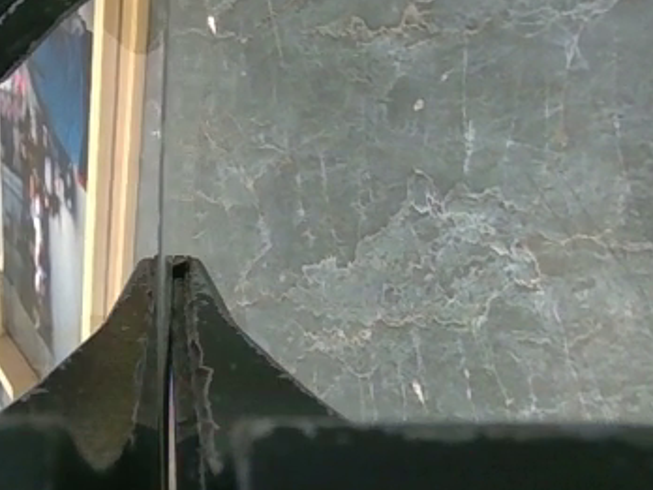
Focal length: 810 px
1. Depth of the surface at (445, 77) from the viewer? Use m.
Approximately 0.201 metres.
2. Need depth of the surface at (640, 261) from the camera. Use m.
Approximately 0.165 metres.
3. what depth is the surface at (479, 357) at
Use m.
Approximately 0.204 metres.
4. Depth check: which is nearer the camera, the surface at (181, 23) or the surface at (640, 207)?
The surface at (640, 207).
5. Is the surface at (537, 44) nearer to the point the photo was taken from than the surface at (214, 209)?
Yes.
